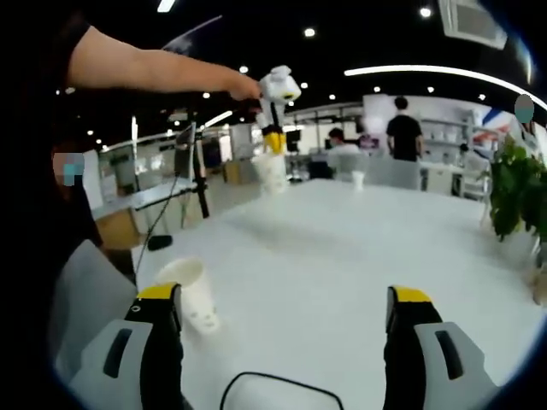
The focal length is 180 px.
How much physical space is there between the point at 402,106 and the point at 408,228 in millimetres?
2341

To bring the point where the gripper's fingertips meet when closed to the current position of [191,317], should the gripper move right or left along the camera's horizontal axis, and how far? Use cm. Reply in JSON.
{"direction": "left", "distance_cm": 14.0}

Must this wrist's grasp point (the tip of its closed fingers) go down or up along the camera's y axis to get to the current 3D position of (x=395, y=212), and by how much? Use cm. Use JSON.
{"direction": "up", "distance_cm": 3.8}

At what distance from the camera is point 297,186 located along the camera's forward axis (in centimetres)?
113.4

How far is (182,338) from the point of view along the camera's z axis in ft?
0.647

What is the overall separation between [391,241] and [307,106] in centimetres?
614.5

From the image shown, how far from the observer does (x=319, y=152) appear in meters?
5.356

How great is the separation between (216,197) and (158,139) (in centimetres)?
318.8

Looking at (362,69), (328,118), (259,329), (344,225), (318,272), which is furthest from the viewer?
(328,118)

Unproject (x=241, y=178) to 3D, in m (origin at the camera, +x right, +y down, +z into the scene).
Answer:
(-1.264, -0.883, 5.445)

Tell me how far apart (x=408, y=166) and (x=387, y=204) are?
0.452 meters

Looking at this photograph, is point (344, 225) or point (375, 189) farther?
point (375, 189)

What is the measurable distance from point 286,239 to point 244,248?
0.118 meters

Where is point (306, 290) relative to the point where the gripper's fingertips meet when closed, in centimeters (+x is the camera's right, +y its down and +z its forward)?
(3.2, 9.7, 17.8)

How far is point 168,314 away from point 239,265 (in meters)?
0.344

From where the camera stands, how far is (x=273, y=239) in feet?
1.667

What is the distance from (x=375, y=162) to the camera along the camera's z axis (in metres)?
1.038

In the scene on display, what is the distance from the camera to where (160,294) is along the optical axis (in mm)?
81

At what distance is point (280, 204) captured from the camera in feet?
2.639

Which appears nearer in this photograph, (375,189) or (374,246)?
(374,246)

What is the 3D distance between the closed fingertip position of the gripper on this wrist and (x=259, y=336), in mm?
166

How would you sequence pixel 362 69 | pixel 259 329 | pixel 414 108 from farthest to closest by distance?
pixel 414 108 > pixel 362 69 > pixel 259 329

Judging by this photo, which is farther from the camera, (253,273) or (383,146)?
(383,146)

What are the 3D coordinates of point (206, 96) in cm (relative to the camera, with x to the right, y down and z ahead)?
(-204.8, -298.0, 391.0)

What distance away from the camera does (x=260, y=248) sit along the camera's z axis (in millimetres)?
468

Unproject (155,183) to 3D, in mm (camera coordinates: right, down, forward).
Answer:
(-3957, -764, 4642)

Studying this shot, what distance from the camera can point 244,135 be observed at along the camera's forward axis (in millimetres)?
5622
